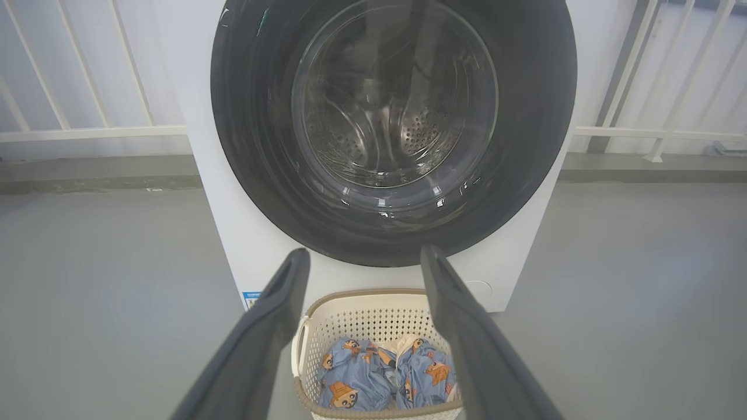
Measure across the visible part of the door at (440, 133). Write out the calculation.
Physical span ≈ 47.3 cm
Edges: (217, 133), (565, 133)
Span in the image = 565 - 217 = 348 px
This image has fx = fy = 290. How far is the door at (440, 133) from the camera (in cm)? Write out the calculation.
Depth = focal length · physical span / span in the image = 290 · 47.3 / 348 = 39.4 cm
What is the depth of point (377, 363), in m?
0.55
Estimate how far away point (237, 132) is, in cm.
38.3
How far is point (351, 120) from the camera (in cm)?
46.3
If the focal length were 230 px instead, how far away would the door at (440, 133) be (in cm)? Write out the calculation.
Depth = focal length · physical span / span in the image = 230 · 47.3 / 348 = 31.3 cm
